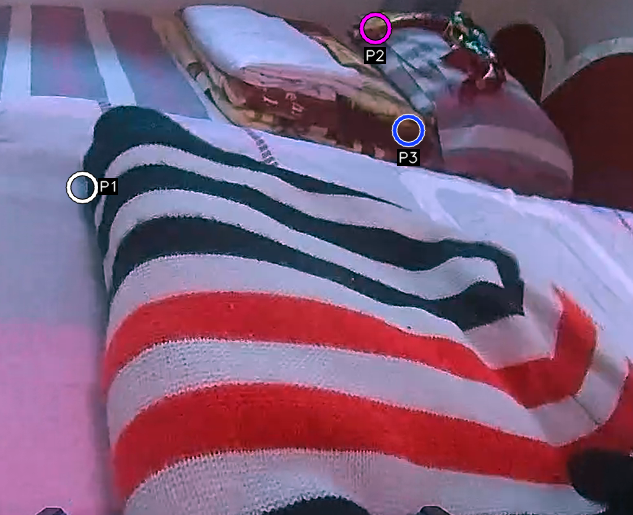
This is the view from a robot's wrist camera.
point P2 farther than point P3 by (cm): 38
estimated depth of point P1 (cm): 27
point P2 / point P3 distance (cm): 55
